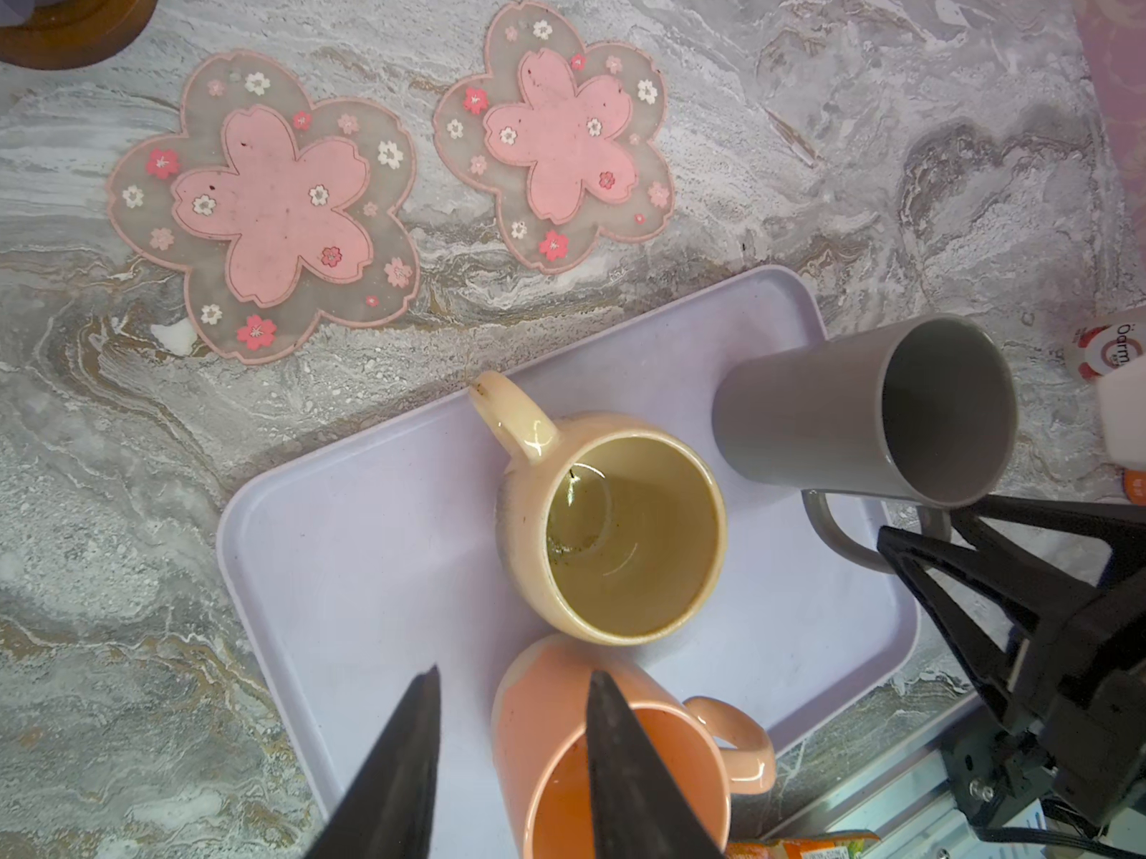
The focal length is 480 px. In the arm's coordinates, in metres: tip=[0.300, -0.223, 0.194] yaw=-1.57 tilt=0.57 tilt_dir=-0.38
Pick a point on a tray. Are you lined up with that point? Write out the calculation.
Tray: pixel (353, 557)
Spot straight below the gripper: (434, 539)
Error right in the image ≈ -0.043 m
Error up in the image ≈ -0.008 m
Image right, in the arm's axes = (cos(yaw), sin(yaw)) = (cos(-1.57), sin(-1.57)) = (0.001, -1.000)
Image up, in the arm's axes = (-sin(yaw), cos(yaw)) = (1.000, 0.001)
Move = error right · image right + error up · image up = -0.043 · (0.001, -1.000) + (-0.008) · (1.000, 0.001) = (-0.008, 0.043) m
Goal = tip + move = (0.300, -0.223) + (-0.008, 0.043) = (0.292, -0.180) m
Length of the move = √((-0.008)² + 0.043²) = 0.044 m
Lined up (within 0.02 m)? 0.044 ≥ 0.02, so no
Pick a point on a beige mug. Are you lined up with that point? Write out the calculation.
Beige mug: pixel (621, 535)
Spot straight below the gripper: (434, 539)
Error right in the image ≈ 0.098 m
Error up in the image ≈ 0.002 m
Image right, in the arm's axes = (cos(yaw), sin(yaw)) = (cos(-1.57), sin(-1.57)) = (0.001, -1.000)
Image up, in the arm's axes = (-sin(yaw), cos(yaw)) = (1.000, 0.001)
Move = error right · image right + error up · image up = 0.098 · (0.001, -1.000) + 0.002 · (1.000, 0.001) = (0.002, -0.098) m
Goal = tip + move = (0.300, -0.223) + (0.002, -0.098) = (0.302, -0.321) m
Length of the move = √(0.002² + (-0.098)²) = 0.098 m
Lined up (within 0.02 m)? 0.098 ≥ 0.02, so no
